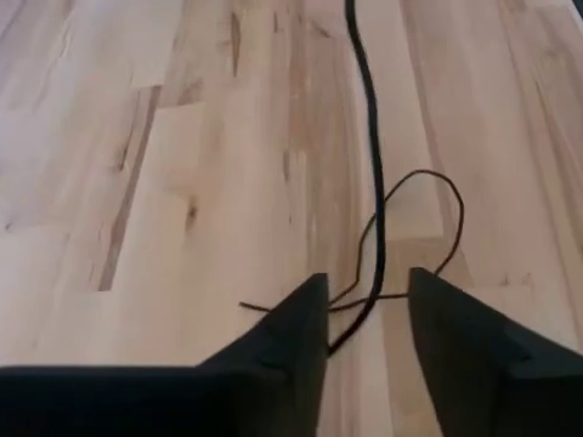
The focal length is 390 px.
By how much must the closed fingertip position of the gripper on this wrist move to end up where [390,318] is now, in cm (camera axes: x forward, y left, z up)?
(11.4, -3.6, -3.8)

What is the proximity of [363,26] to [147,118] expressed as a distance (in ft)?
0.683

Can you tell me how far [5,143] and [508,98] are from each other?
42.9 centimetres

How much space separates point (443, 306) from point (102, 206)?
0.964 feet

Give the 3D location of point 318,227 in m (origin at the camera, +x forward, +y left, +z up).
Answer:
(0.262, -0.019, -0.006)

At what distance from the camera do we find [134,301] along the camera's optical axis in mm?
268

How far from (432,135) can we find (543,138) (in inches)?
2.93

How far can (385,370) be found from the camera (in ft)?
0.687

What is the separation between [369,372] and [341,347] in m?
0.020

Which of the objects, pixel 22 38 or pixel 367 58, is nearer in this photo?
pixel 367 58

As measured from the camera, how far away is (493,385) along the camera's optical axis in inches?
2.34

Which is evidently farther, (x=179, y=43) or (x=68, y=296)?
(x=179, y=43)

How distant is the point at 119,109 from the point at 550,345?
1.252ft

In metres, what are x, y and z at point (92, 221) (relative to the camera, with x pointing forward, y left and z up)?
(0.309, 0.148, -0.002)

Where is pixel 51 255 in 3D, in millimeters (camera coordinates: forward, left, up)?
(302, 173, -27)

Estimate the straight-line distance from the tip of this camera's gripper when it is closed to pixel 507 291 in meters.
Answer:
0.149

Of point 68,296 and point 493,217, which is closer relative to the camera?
point 493,217

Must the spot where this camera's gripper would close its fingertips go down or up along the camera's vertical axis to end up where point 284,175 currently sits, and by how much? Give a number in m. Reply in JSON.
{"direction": "up", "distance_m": 0.051}

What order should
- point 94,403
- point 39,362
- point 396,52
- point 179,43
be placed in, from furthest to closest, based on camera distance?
point 179,43, point 396,52, point 39,362, point 94,403

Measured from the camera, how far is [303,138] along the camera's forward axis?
0.992 feet

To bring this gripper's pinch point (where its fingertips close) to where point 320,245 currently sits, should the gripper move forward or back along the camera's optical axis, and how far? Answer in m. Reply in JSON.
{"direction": "forward", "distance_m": 0.148}

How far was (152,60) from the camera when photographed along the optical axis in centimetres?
39.3

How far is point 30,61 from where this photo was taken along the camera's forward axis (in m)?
0.437

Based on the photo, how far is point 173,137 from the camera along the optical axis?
0.334 meters

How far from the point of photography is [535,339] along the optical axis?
0.209 ft

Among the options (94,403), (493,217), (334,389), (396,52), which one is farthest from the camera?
(396,52)

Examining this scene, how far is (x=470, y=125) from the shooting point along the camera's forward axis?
0.273m
